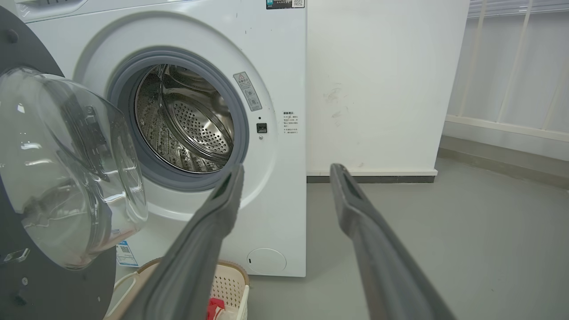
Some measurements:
<question>Checking: how far is the drum at (191, 129) from my camera right now? Use cm.</question>
<answer>About 90.7 centimeters from the camera.</answer>
<question>I wonder if the spot at pixel (181, 82) is further away from the camera than the spot at pixel (367, 113).</question>
<answer>No.</answer>
<question>Which one is more distant from the lens: the spot at pixel (398, 65) or the spot at pixel (230, 274)?</question>
<answer>The spot at pixel (398, 65) is the farther one.</answer>
<question>I want to know how far the spot at pixel (225, 208) is from the camera. Use cm.</question>
<answer>Looks like 8.7 centimeters.</answer>
<question>I need the actual distance from the spot at pixel (340, 100) to the drum at (191, 129), not the on-screen one. Use cm.</question>
<answer>It comes to 66.4 centimeters.</answer>
<question>Estimate how far from the lens the spot at pixel (432, 153) is. Use cm.</question>
<answer>Depth: 106.4 centimeters.</answer>
<question>Any idea how far the spot at pixel (367, 113) is from the spot at pixel (398, 65)? Use cm.</question>
<answer>~23.5 centimeters</answer>
